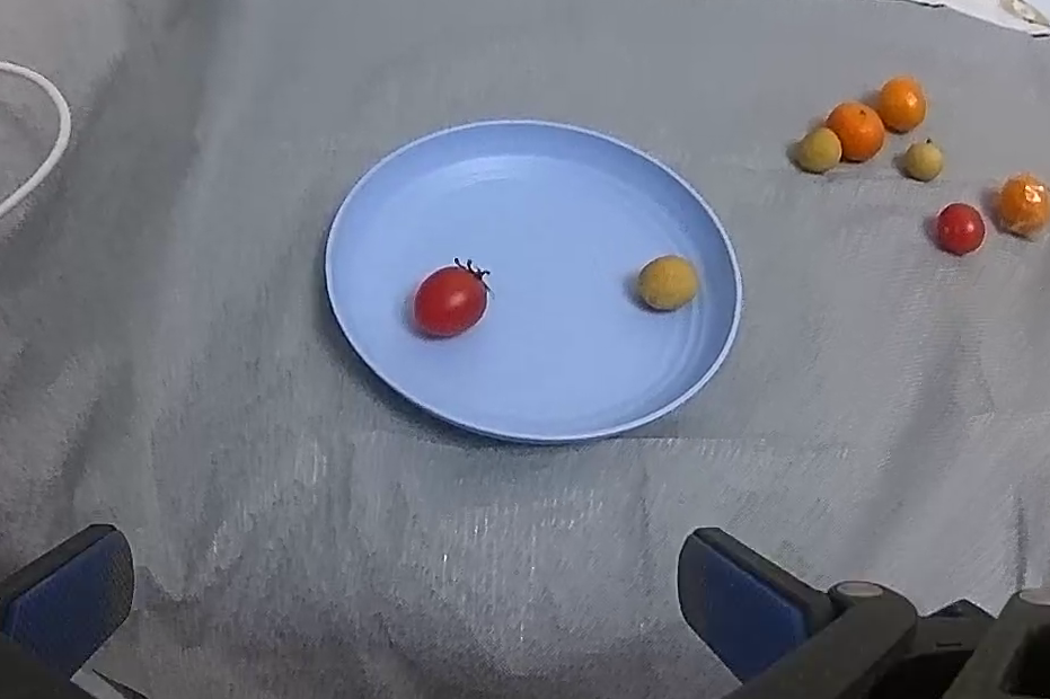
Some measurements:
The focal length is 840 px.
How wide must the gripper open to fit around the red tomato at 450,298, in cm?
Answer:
About 3.2 centimeters across.
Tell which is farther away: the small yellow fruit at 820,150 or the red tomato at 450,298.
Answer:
The small yellow fruit, by depth.
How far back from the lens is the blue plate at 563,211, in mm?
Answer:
The blue plate at 563,211 sits about 426 millimeters away.
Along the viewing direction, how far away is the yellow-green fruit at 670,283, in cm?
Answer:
Maybe 38.0 centimeters.
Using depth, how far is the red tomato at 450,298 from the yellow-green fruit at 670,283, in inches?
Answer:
Roughly 4.1 inches in a straight line.
